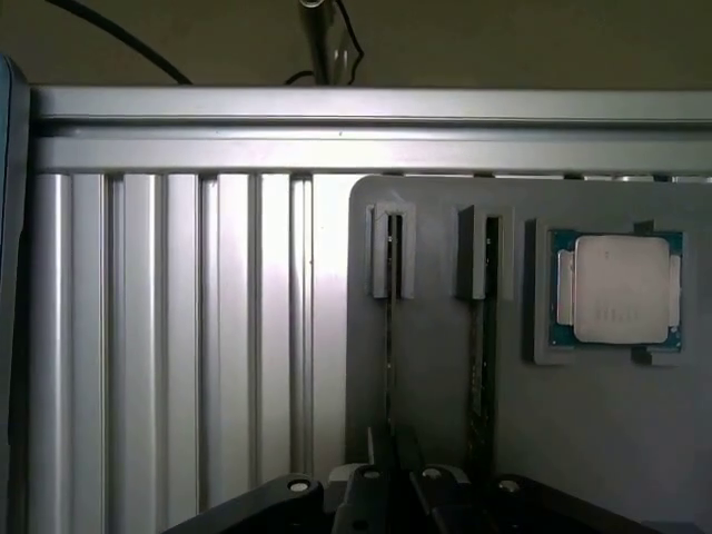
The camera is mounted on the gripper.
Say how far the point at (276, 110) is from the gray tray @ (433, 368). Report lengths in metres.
0.128 m

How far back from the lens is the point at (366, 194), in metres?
0.184 m

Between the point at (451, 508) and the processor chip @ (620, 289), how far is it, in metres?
0.124 m

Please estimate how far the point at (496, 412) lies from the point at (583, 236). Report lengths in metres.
0.077 m

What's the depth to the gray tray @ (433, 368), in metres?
0.182 m

